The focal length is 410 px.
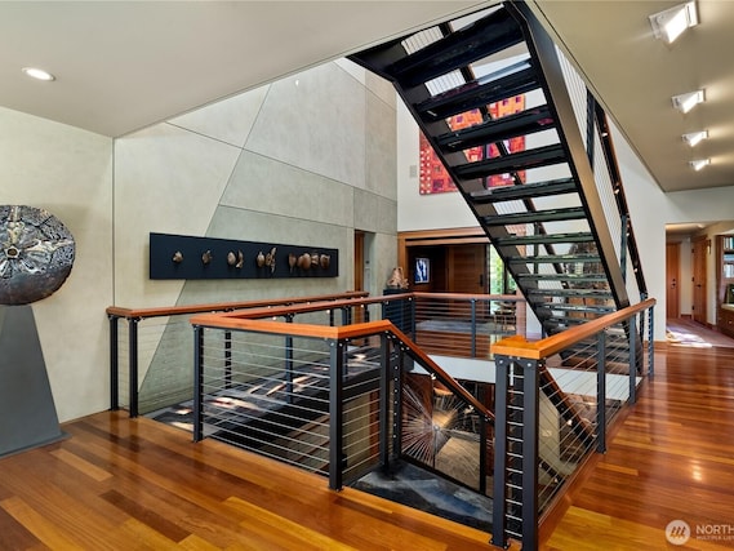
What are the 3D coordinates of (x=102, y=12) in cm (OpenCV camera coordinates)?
(-119, -118, 184)

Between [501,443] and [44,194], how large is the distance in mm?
3617

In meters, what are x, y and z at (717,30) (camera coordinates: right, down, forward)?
(1.91, -1.34, 2.20)

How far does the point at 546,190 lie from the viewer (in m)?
3.13

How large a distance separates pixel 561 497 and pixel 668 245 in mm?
10388

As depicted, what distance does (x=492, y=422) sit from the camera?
407 centimetres

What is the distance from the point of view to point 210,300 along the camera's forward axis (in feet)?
15.2

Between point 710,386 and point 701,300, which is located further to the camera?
point 701,300

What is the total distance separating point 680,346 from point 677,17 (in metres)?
5.87

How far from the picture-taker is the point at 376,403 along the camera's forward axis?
496cm

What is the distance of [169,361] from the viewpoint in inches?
165

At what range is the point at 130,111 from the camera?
300 cm

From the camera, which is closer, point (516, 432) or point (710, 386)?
point (516, 432)

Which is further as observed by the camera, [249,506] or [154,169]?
[154,169]

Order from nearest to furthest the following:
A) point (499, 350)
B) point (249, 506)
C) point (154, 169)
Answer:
point (499, 350)
point (249, 506)
point (154, 169)

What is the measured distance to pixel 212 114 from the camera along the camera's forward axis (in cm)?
459

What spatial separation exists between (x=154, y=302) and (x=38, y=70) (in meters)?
2.20

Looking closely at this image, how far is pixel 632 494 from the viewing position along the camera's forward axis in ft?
6.99

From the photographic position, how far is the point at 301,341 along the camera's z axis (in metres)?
5.78

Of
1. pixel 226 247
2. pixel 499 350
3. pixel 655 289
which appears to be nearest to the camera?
pixel 499 350

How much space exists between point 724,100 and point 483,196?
192cm

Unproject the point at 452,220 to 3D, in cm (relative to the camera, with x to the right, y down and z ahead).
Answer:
(172, -112, 818)

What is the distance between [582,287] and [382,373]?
4.02 metres
